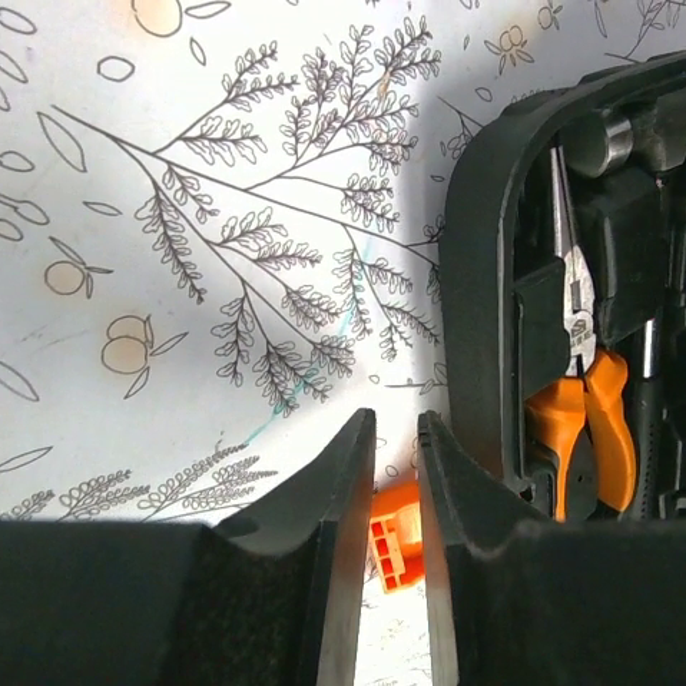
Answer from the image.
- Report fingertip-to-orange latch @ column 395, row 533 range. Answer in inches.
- roughly 2 inches
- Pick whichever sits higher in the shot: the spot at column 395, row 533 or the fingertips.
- the fingertips
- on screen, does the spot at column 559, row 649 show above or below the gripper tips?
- below
